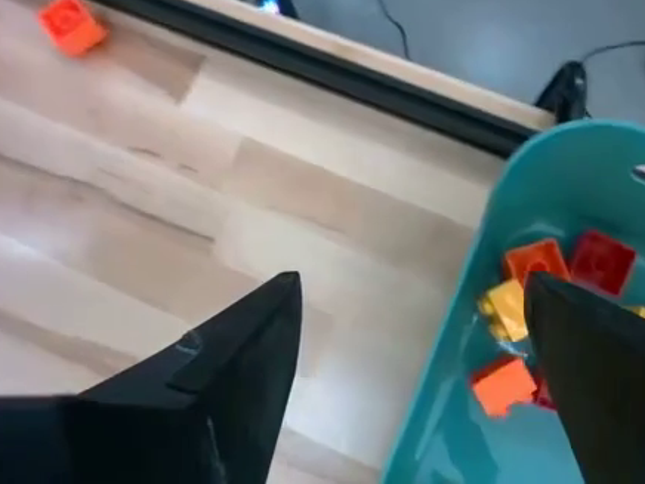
[request] To avoid crossing, the arm entering from the image's left edge should take which object, the small yellow block near (x=502, y=305) or the small orange-red cube block near (x=77, y=33)?
[reply] the small orange-red cube block
[request] Were this image turned on its side clockwise, would the small yellow block near (x=502, y=305) be shown above or below the small orange-red cube block near (x=77, y=33)?
[reply] below
